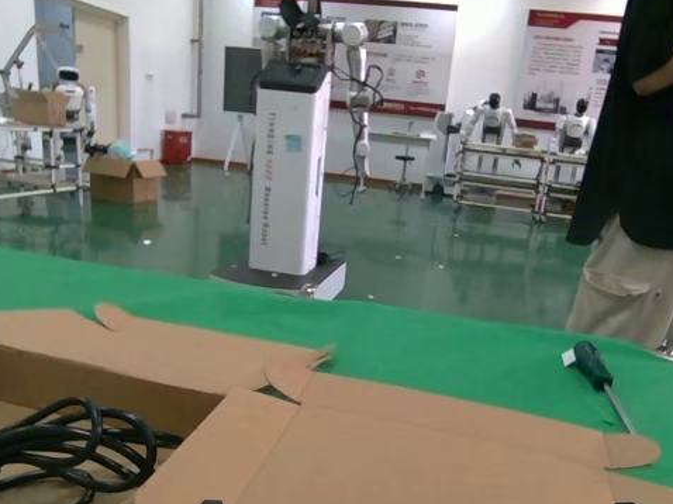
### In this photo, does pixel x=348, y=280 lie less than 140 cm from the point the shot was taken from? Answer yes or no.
no

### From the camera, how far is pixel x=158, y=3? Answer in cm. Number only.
646.0

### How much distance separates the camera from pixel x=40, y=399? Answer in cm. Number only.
48.7

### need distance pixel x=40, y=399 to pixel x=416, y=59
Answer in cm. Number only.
624.8

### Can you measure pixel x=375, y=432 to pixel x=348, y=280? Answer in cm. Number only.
299.1

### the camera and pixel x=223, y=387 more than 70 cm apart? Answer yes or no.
no

